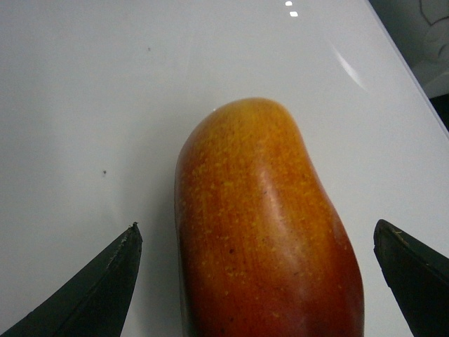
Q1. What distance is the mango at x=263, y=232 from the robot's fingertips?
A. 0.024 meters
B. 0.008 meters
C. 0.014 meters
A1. A

